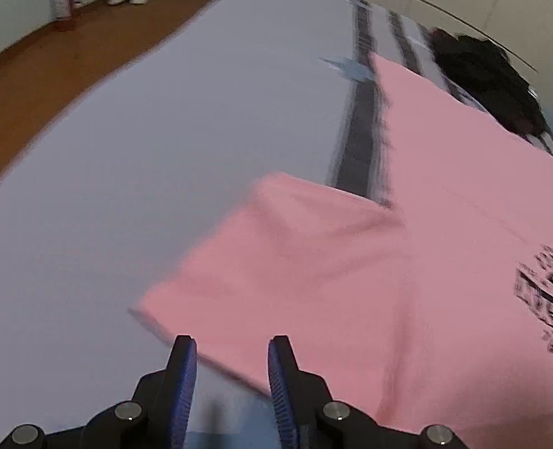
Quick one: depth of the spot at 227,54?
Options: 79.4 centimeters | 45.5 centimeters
45.5 centimeters

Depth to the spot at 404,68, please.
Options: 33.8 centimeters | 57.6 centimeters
57.6 centimeters

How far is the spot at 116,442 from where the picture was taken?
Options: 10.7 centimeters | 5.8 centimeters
5.8 centimeters

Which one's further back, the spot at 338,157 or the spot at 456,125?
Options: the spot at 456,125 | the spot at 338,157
the spot at 456,125

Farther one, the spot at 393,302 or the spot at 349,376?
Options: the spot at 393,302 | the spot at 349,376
the spot at 393,302

